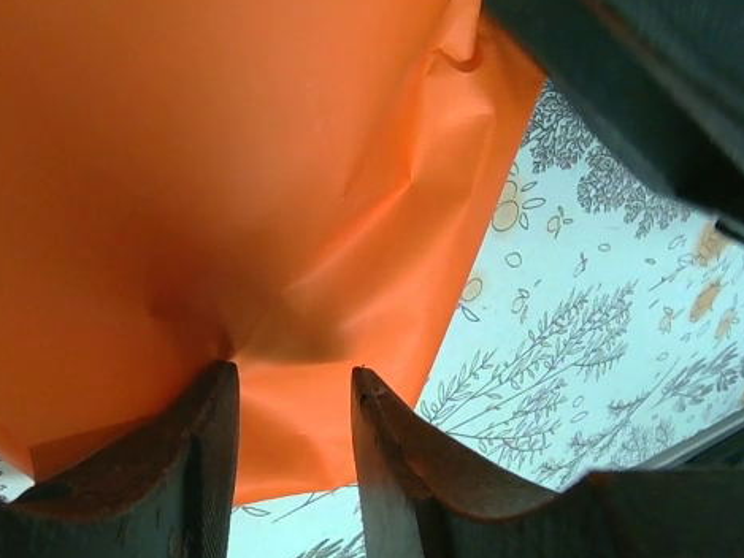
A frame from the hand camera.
Scanning the photo from its right edge to its left, does the centre come after or before the orange paper at (x=105, y=154)?
Answer: before
Suppose the orange paper at (x=105, y=154) gets flicked horizontally so it crosses the whole picture before leaving. Does it go left or right?
Answer: right
